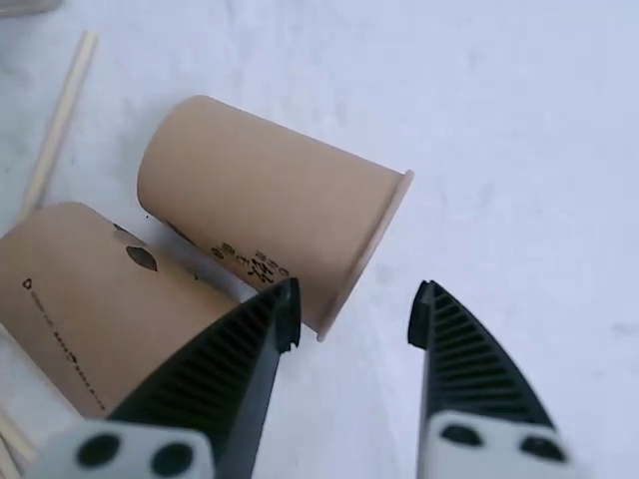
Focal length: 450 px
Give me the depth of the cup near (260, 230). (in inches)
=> 5.9 in
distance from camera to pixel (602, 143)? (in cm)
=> 20.9 cm
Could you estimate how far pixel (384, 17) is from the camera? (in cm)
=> 20.6 cm
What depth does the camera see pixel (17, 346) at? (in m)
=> 0.211 m
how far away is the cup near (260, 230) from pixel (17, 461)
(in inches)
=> 6.9 in
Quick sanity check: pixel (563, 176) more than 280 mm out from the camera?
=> no
